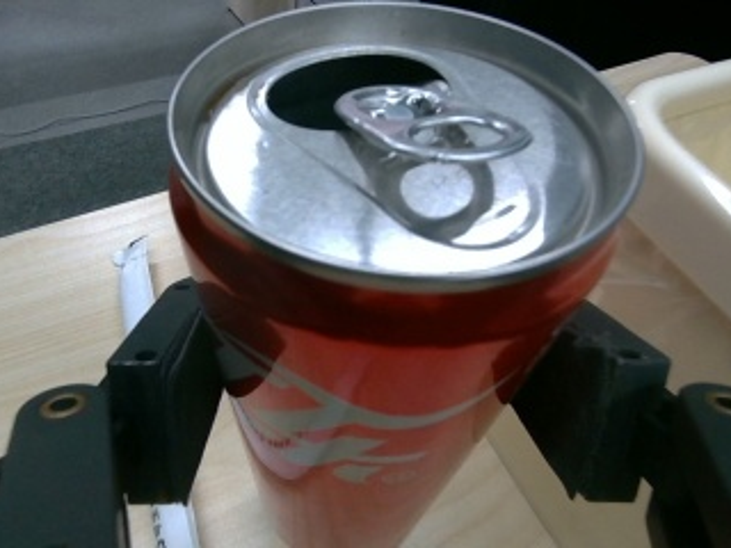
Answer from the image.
Seen from the camera, which is farther off, the spot at pixel (341, 270) or the spot at pixel (110, 288)? Answer in JSON.
Answer: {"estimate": "spot at pixel (110, 288)"}
Which is closer to the camera if you compare the spot at pixel (254, 501) and the spot at pixel (702, 293)? Answer in JSON.
Answer: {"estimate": "spot at pixel (702, 293)"}
How much distance separates the camera from the spot at pixel (633, 172) in millimetres? Answer in JSON.
Answer: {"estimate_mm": 67}
In this picture, how far from the camera is the spot at pixel (521, 450) in millimetres? Answer in JSON.
Answer: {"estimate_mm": 207}
For this image, determine the depth of the spot at pixel (569, 69). (Unit: millimetres) Answer in JSON.
Answer: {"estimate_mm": 82}
How far are the spot at pixel (702, 293) and the spot at pixel (569, 69) from each other in millimetres? Answer in JSON.
Answer: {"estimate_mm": 62}
